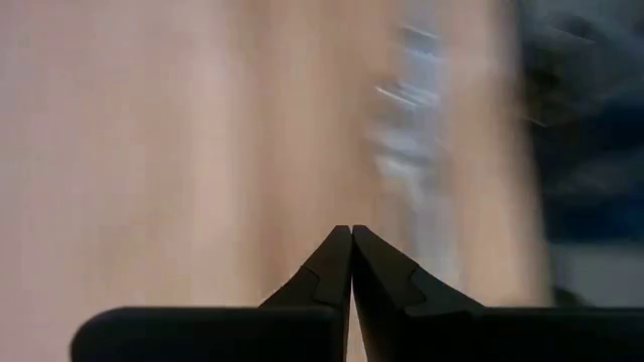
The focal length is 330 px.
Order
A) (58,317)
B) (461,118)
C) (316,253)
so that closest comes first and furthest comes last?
(316,253), (58,317), (461,118)

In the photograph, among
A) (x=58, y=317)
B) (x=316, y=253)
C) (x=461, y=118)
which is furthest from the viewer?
(x=461, y=118)

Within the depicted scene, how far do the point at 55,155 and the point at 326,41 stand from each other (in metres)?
0.17

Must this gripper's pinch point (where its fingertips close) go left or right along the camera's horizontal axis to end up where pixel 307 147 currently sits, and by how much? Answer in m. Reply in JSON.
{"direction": "left", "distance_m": 0.021}

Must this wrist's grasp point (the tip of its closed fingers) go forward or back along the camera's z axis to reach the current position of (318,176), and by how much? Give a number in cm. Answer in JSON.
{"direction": "forward", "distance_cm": 9.3}

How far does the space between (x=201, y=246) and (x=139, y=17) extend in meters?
0.14

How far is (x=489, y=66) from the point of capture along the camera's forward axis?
0.23 m

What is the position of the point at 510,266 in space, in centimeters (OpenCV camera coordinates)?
(12.6, 5.6, 21.8)

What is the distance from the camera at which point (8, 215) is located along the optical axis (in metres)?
0.17

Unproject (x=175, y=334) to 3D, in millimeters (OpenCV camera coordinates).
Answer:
(-16, 16, 35)

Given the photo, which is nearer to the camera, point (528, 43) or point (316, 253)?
point (316, 253)

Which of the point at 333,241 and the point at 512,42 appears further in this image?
the point at 512,42

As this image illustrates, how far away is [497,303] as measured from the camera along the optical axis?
214mm

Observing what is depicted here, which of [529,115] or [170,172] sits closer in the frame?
[170,172]

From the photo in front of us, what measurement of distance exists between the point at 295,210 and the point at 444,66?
0.14 meters

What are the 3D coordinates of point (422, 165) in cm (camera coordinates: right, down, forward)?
(6.4, -1.2, 21.4)

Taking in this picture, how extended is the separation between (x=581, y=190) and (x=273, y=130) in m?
0.22

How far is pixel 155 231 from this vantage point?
0.605 feet

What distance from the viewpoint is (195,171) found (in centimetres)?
19.1

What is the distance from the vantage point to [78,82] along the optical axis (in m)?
0.18

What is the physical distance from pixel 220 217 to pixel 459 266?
0.15 metres

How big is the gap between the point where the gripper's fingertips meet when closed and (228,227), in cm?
10.5

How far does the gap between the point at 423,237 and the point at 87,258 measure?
0.20 m

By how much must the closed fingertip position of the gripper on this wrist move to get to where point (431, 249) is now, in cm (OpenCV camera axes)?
(5.9, 2.3, 10.0)

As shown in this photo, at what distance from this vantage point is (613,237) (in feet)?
0.76

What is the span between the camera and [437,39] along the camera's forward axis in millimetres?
224

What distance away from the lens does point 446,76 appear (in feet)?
0.73
